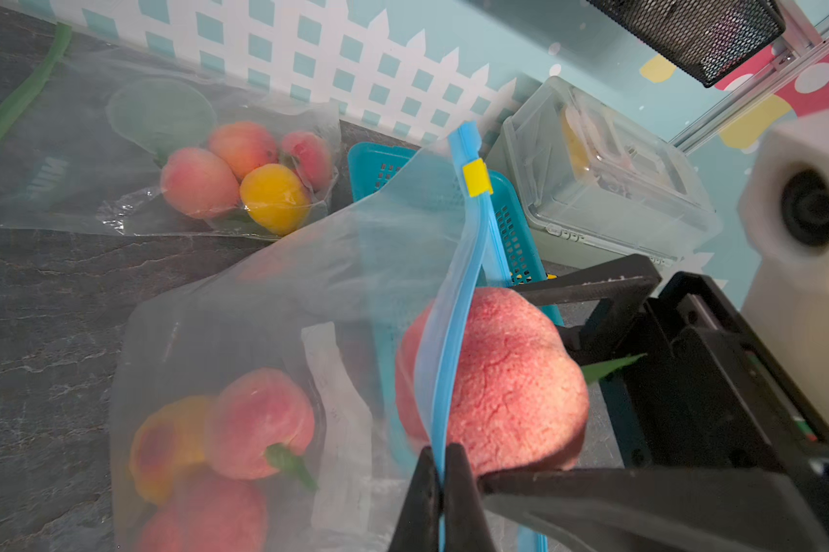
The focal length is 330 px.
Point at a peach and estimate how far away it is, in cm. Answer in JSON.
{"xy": [199, 184], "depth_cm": 33.6}
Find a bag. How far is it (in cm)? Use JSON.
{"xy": [121, 107], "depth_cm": 38.0}
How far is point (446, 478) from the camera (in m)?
0.08
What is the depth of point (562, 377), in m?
0.11
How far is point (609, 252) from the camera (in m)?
0.60
